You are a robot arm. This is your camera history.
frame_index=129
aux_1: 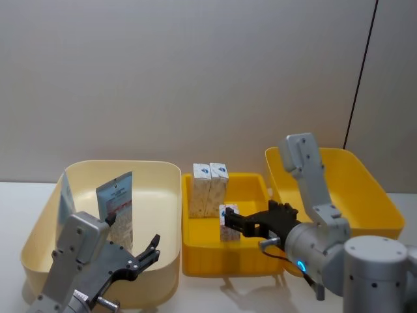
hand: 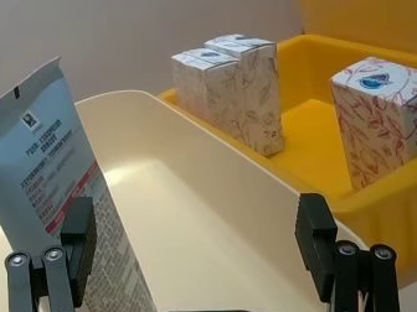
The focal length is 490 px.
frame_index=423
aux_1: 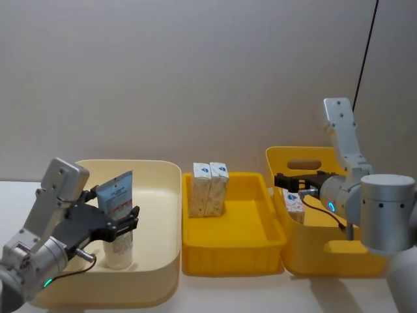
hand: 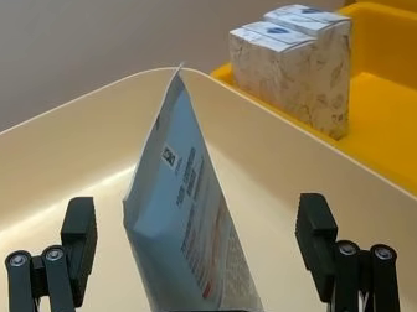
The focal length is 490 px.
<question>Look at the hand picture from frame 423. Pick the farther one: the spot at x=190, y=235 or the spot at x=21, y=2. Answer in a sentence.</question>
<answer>Comparing the spot at x=190, y=235 with the spot at x=21, y=2, the object at greater depth is the spot at x=21, y=2.</answer>
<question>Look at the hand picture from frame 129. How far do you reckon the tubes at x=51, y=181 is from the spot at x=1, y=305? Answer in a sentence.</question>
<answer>The distance separating the tubes at x=51, y=181 and the spot at x=1, y=305 is roughly 19.6 cm.</answer>
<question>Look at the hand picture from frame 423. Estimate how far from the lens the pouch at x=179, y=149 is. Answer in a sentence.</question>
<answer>The z-distance from the camera to the pouch at x=179, y=149 is 16.3 cm.</answer>
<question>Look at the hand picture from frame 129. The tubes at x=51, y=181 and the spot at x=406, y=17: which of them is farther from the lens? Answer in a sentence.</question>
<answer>When the tubes at x=51, y=181 and the spot at x=406, y=17 are compared by camera distance, the farther is the spot at x=406, y=17.</answer>
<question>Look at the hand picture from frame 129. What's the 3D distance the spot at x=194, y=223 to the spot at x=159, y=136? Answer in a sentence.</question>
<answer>The distance of the spot at x=194, y=223 from the spot at x=159, y=136 is about 9.0 cm.</answer>
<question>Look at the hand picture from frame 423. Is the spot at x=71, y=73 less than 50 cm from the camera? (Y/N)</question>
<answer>Y</answer>
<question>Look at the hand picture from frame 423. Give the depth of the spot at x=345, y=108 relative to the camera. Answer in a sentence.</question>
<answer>The camera is separated from the spot at x=345, y=108 by 38.5 cm.</answer>
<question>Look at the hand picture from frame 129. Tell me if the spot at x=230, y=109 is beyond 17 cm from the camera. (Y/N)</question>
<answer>Y</answer>
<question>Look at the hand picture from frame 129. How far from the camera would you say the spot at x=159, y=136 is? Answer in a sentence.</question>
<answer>The z-distance from the camera to the spot at x=159, y=136 is 42.7 cm.</answer>
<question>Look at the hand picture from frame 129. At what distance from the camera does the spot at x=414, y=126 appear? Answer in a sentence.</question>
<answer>The image puts the spot at x=414, y=126 at a depth of 26.3 cm.</answer>
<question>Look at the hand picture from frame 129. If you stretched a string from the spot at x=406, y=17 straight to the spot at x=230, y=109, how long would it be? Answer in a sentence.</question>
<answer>A string stretched from the spot at x=406, y=17 to the spot at x=230, y=109 would measure 15.2 cm.</answer>
